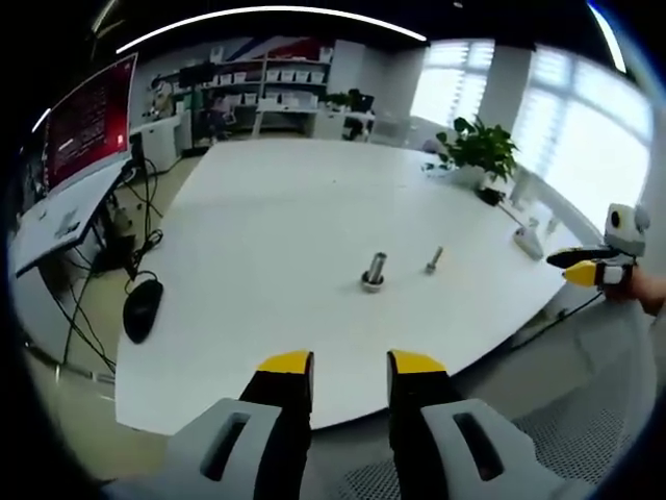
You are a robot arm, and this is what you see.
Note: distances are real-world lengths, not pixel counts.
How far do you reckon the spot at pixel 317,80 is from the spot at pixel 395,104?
A string stretched from the spot at pixel 317,80 to the spot at pixel 395,104 would measure 1.93 metres.
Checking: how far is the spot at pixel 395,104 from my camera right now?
The camera is separated from the spot at pixel 395,104 by 3.79 metres.
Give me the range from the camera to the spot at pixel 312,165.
Seen from the camera, the spot at pixel 312,165 lies at a depth of 0.75 metres.
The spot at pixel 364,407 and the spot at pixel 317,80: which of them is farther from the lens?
Out of the spot at pixel 364,407 and the spot at pixel 317,80, the one further from the camera is the spot at pixel 317,80.
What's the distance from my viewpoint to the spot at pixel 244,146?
The depth of the spot at pixel 244,146 is 0.87 metres.
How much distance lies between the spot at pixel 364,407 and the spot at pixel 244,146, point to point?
The real-world distance between the spot at pixel 364,407 and the spot at pixel 244,146 is approximately 1.07 metres.
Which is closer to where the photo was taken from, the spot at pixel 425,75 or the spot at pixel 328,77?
The nearer to the camera, of the spot at pixel 425,75 and the spot at pixel 328,77, is the spot at pixel 425,75.
